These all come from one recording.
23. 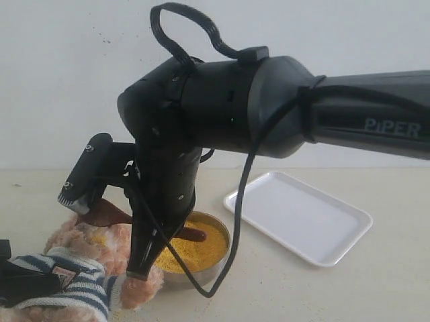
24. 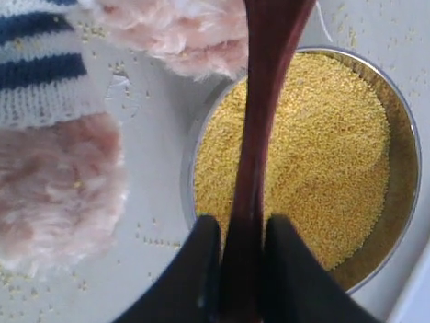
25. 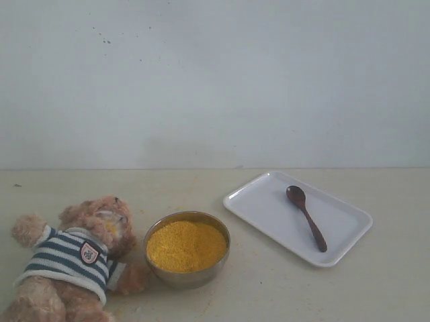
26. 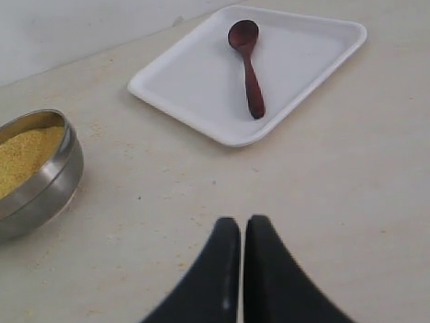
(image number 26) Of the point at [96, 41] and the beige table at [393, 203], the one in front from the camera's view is the beige table at [393, 203].
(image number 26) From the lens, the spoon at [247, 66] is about 49 cm away.
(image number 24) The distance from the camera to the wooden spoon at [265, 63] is 10 cm.
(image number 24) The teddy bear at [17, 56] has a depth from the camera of 14 cm.
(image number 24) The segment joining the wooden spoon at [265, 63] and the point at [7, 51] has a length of 8 cm.
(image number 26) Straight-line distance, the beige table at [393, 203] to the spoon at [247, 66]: 24 cm.
